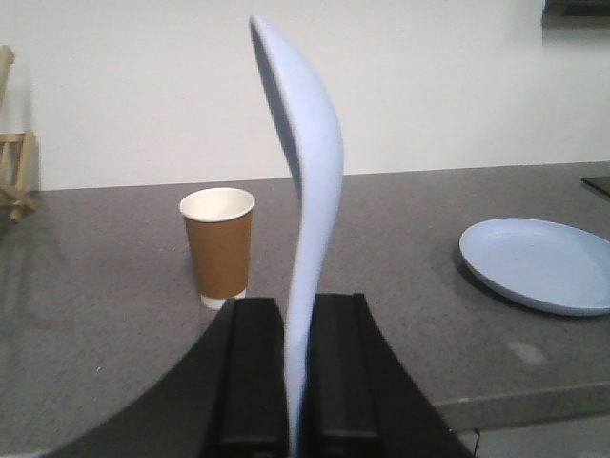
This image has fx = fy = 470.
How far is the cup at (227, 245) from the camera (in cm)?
54.7
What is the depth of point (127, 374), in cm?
48.9
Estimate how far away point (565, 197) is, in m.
0.888
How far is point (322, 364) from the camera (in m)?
0.093
